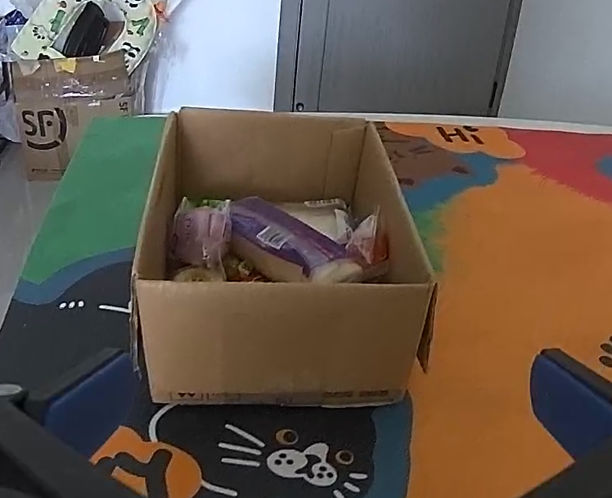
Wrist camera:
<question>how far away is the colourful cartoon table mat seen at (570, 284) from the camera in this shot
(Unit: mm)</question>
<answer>477mm</answer>
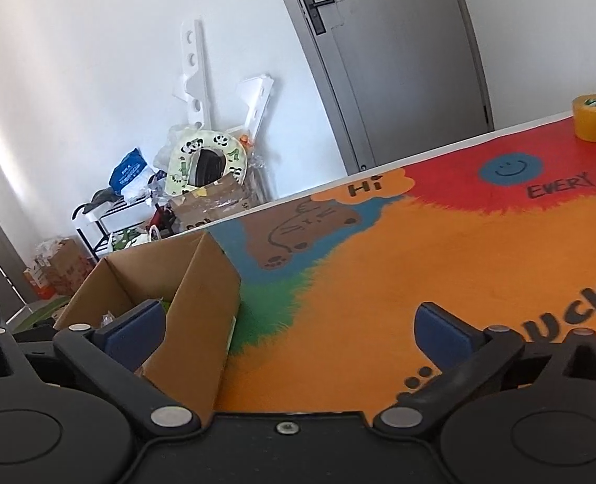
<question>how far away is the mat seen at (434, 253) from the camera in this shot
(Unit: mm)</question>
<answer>402mm</answer>
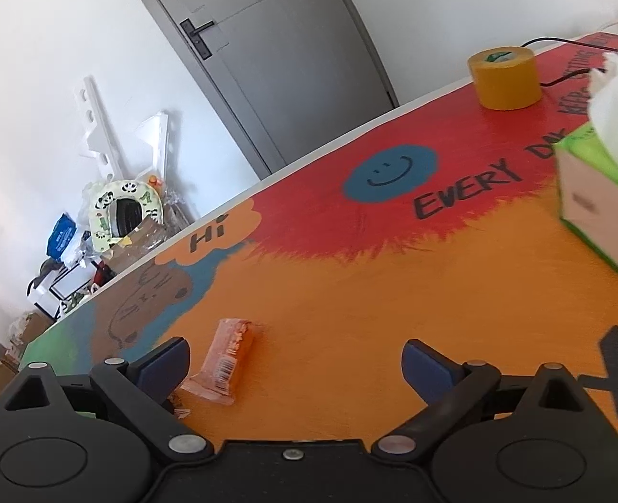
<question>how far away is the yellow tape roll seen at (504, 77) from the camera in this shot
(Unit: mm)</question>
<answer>289mm</answer>
